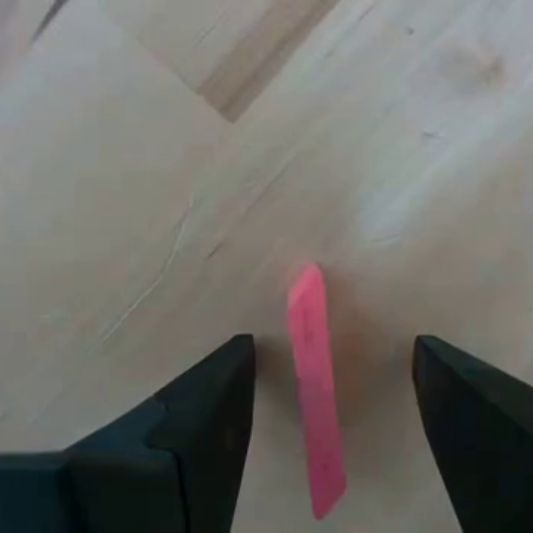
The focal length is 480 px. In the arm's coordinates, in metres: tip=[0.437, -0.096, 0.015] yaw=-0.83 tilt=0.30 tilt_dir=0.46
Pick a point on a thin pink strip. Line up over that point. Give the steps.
Thin pink strip: pixel (314, 388)
Where the gripper would land: (335, 354)
Error right in the picture ≈ -0.007 m
Error up in the picture ≈ -0.003 m
Picture right, in the arm's axes = (cos(yaw), sin(yaw)) = (cos(-0.83), sin(-0.83)) = (0.675, -0.738)
Picture up, in the arm's axes = (-sin(yaw), cos(yaw)) = (0.738, 0.675)
Move = error right * picture right + error up * picture up = -0.007 * (0.675, -0.738) + (-0.003) * (0.738, 0.675) = (-0.007, 0.003) m
Goal = tip + move = (0.437, -0.096) + (-0.007, 0.003) = (0.430, -0.093) m
Length of the move = sqrt((-0.007)^2 + 0.003^2) = 0.008 m
Lined up before moving (within 0.02 m)? 0.008 < 0.02, so yes
